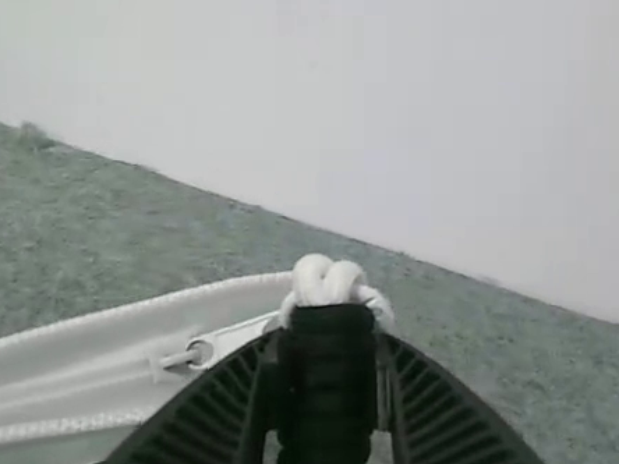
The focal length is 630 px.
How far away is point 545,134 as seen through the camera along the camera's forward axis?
1.371 ft

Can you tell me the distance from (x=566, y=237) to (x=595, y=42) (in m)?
0.140

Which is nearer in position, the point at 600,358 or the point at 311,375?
the point at 311,375

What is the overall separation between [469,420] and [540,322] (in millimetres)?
362

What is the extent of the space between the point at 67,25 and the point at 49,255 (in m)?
0.198

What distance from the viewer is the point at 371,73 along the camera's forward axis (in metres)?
0.453

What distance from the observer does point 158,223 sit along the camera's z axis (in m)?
0.476

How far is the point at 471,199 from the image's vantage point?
1.515 feet

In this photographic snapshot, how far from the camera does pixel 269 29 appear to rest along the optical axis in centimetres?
46.6

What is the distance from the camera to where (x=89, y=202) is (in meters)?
0.489

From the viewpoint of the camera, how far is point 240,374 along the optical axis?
0.380 ft

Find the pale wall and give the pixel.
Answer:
(476, 49)

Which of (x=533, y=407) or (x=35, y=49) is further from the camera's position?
(x=35, y=49)

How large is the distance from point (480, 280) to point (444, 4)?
20.8 cm

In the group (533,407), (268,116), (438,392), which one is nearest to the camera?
(438,392)

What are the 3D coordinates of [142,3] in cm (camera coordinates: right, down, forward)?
(-12.5, -17.3, 48.8)

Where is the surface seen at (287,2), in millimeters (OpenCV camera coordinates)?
(-15, -165, 453)

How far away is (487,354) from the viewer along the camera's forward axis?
39.7 centimetres
